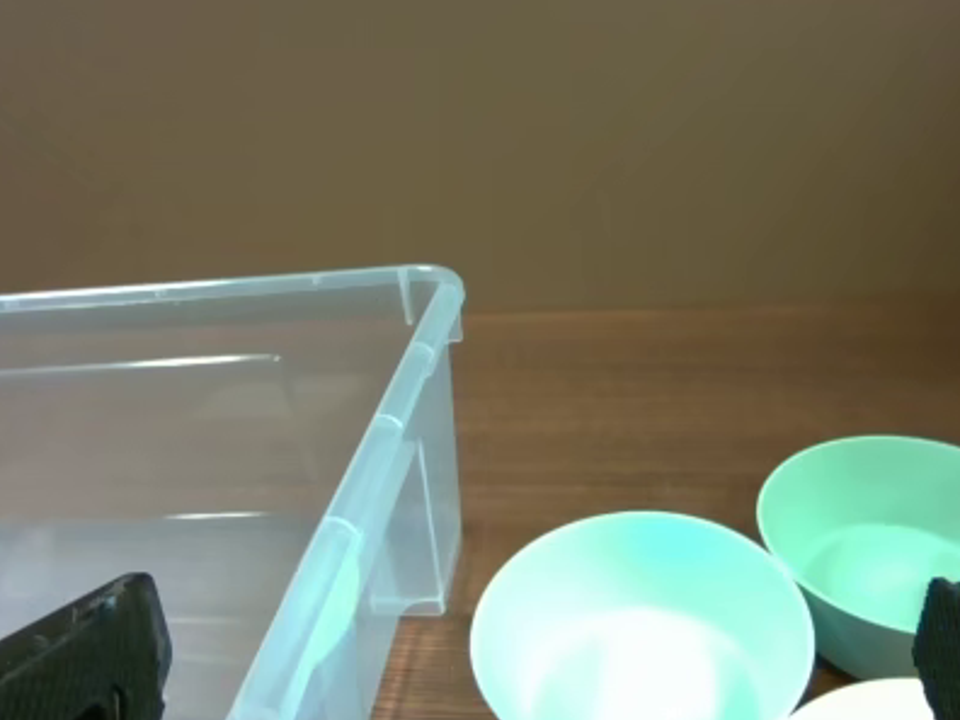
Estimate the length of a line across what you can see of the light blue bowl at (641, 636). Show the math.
Real span ~ 11.8 cm
Edges: (471, 638), (813, 638)
Span in pixels = 813 - 471 = 342 px
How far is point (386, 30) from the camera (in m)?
0.555
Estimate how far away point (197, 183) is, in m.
0.617
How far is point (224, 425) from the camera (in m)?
0.396
